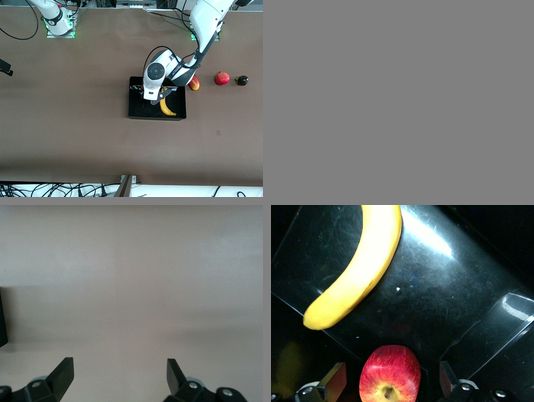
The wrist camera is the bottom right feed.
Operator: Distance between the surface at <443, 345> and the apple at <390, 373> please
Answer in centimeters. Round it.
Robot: roughly 8 cm
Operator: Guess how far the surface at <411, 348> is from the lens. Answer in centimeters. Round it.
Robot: roughly 21 cm
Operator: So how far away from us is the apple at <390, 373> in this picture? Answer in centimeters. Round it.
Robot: roughly 15 cm
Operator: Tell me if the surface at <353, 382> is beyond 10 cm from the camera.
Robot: yes
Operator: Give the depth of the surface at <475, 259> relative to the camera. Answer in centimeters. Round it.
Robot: roughly 18 cm
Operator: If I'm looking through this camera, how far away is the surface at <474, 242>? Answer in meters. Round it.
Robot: roughly 0.18 m
